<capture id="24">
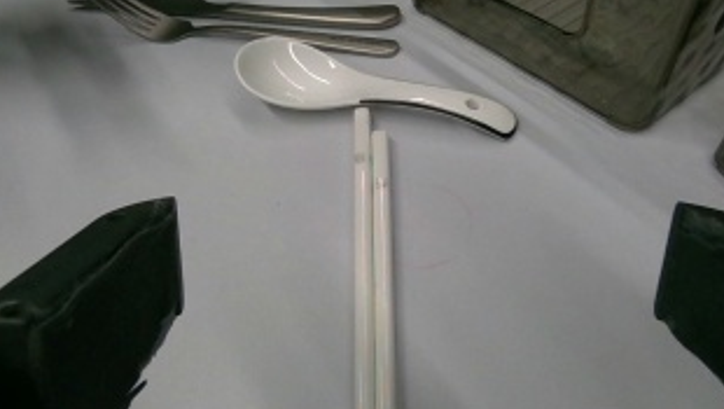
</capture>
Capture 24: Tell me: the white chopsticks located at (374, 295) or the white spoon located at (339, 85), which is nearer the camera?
The white chopsticks.
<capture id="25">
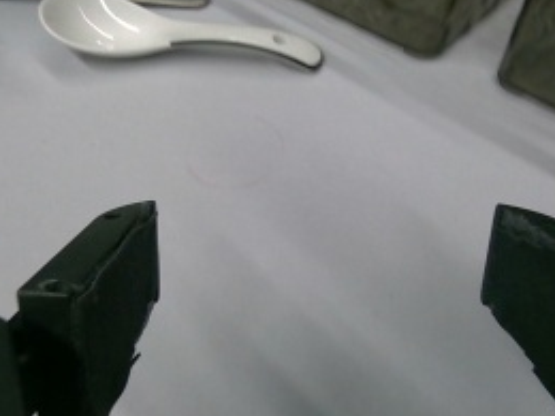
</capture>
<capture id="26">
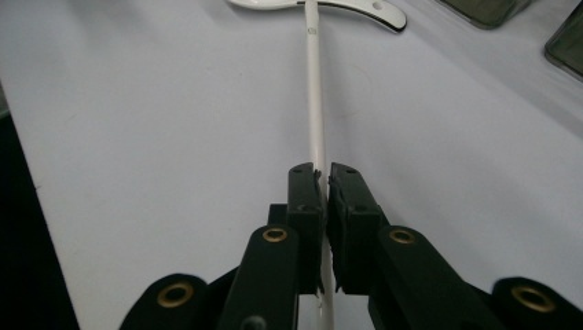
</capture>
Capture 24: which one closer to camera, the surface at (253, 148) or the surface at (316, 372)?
The surface at (316, 372).
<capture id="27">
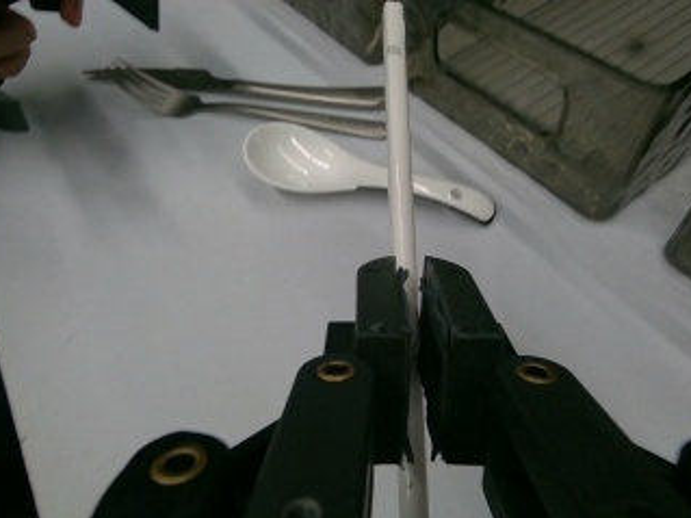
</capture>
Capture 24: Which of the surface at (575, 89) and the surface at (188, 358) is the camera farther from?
The surface at (575, 89).
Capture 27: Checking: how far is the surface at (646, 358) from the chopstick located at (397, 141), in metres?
Roughly 0.145 m.
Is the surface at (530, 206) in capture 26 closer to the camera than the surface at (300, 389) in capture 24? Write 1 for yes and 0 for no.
1
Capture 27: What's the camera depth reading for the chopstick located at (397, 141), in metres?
Roughly 0.110 m.
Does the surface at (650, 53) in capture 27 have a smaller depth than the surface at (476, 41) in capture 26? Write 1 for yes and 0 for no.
0
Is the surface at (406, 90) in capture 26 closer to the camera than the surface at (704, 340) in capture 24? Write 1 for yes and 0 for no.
0
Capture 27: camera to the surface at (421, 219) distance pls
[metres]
Roughly 0.236 m.
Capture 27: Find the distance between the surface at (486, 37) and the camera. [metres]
Roughly 0.208 m.
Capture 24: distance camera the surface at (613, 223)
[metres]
Roughly 0.185 m.
